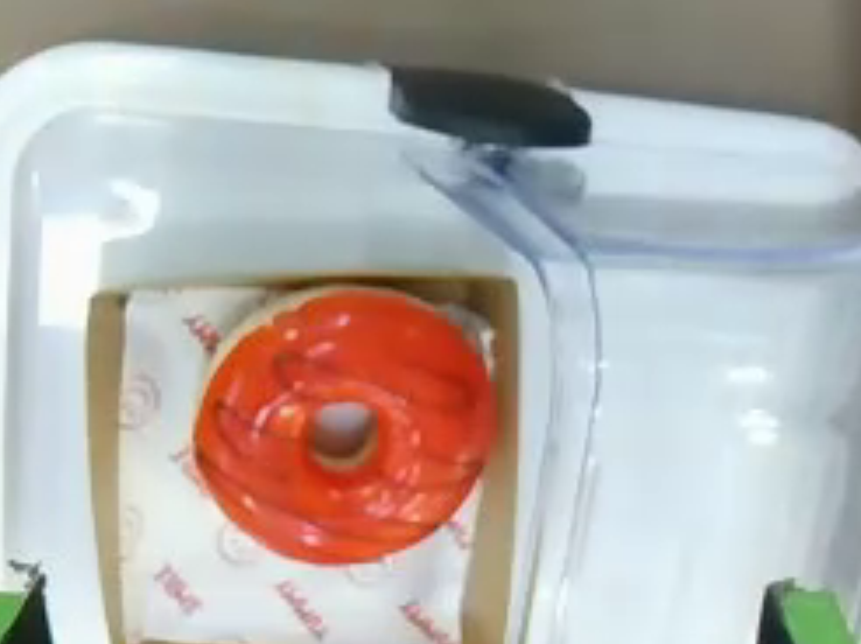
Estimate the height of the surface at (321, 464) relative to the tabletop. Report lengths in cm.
3.3 centimeters
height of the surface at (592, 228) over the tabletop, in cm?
1.6 centimeters
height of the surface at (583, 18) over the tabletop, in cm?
0.0 centimeters
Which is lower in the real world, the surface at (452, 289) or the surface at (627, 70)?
the surface at (627, 70)
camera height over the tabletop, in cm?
39.1 centimeters
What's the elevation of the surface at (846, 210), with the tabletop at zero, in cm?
2.7 centimeters
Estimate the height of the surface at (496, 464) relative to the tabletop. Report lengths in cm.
3.0 centimeters
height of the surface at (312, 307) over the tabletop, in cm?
3.3 centimeters
